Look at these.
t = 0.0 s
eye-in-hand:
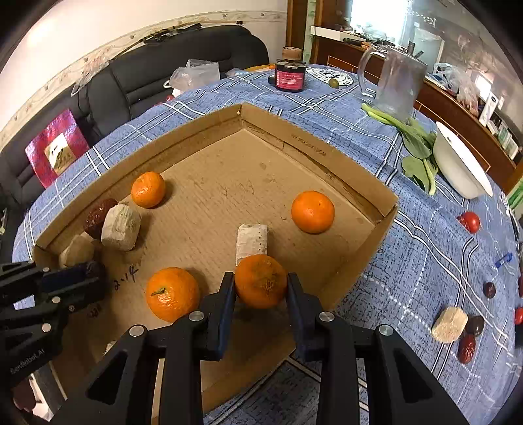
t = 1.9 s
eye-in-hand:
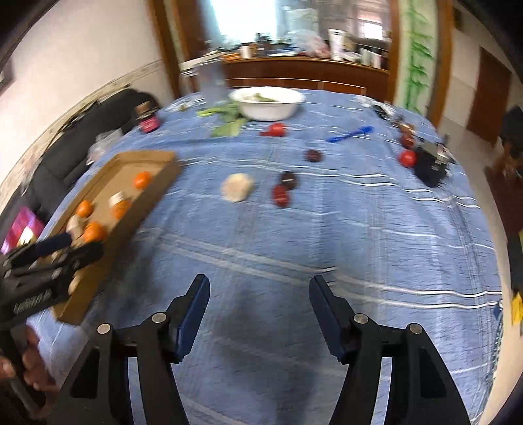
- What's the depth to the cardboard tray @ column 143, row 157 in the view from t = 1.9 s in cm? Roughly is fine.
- about 32 cm
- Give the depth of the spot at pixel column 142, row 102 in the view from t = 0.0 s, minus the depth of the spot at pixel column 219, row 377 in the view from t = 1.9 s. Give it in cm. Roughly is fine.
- 61 cm
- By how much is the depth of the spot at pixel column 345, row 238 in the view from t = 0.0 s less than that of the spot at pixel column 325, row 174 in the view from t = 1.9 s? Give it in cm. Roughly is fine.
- 11 cm
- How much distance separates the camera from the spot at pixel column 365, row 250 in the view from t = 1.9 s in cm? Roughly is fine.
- about 19 cm
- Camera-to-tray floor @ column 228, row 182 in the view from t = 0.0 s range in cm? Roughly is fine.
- about 19 cm
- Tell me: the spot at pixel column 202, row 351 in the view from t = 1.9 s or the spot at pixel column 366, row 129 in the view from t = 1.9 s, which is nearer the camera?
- the spot at pixel column 202, row 351 in the view from t = 1.9 s
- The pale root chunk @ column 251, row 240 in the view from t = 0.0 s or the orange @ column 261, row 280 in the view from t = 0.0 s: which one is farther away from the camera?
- the pale root chunk
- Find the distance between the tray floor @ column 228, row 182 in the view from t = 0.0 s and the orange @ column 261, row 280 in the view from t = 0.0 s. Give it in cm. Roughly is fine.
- about 11 cm
